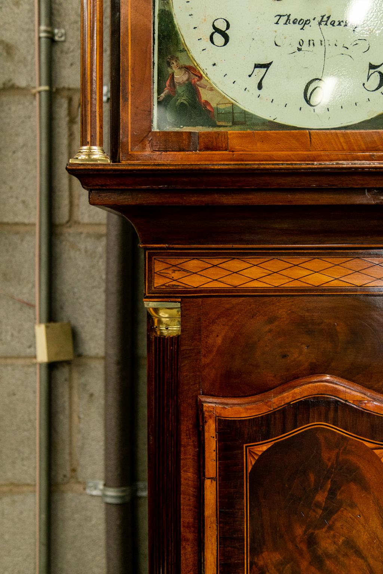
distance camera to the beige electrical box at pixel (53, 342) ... 1.3 m
